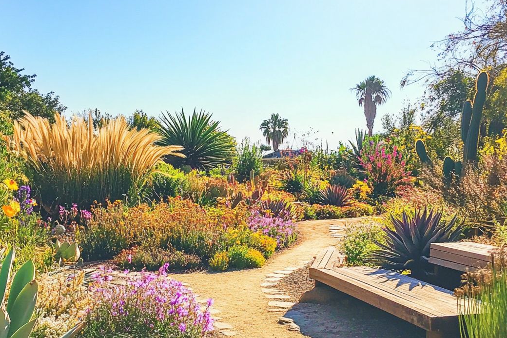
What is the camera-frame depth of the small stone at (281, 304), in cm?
598.6
